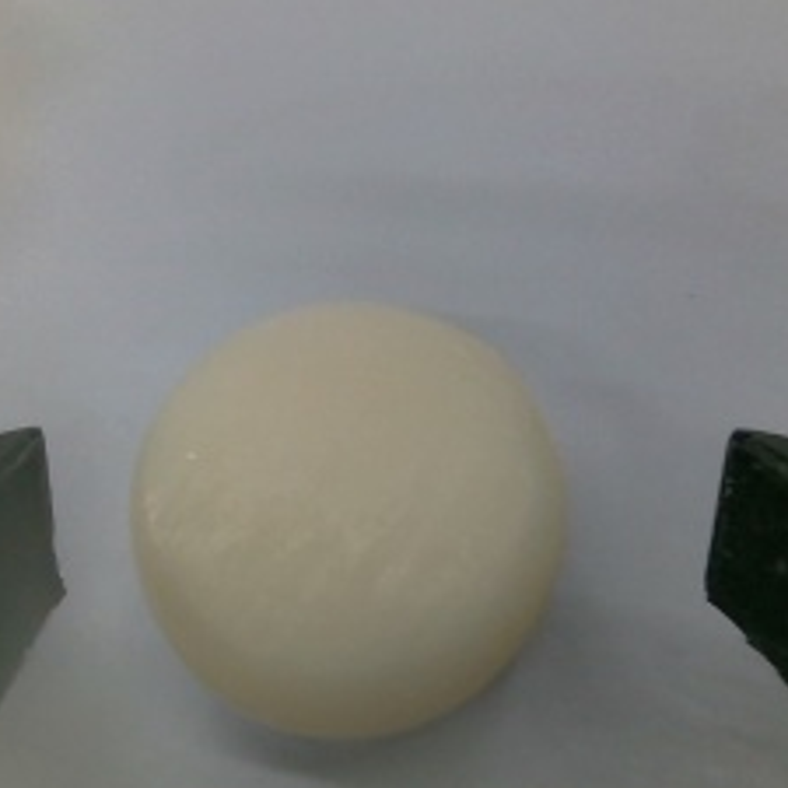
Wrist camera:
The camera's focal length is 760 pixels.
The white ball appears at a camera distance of 10.9cm.
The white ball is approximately 6.2cm in width.
